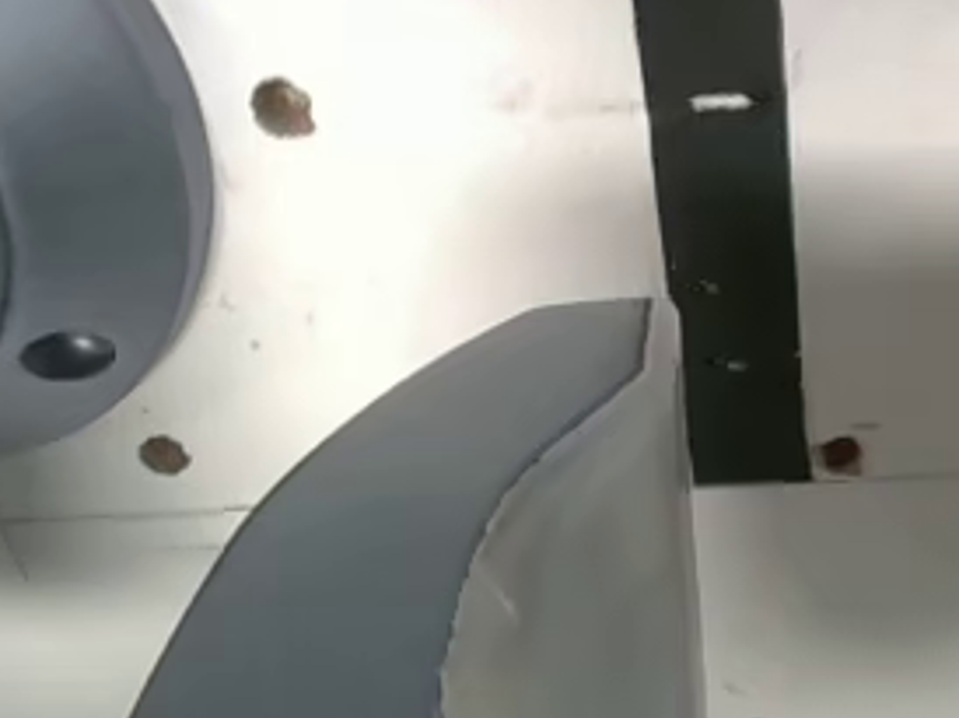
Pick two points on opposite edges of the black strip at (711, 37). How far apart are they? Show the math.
Real size: about 2.0 cm
Edge pixels: (637, 45), (780, 31)
Size in the image = sqrt((780 - 637)^2 + (45 - 31)^2) = 144 px
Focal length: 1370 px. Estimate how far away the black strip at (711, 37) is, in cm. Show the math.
Distance = focal length * real size / size in the image = 1370 * 2.0 / 144 = 19.0 cm
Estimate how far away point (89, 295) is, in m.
0.196
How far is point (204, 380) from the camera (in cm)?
22.4
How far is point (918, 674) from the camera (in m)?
0.259
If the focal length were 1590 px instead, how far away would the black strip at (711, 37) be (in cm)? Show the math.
Distance = focal length * real size / size in the image = 1590 * 2.0 / 144 = 22.1 cm
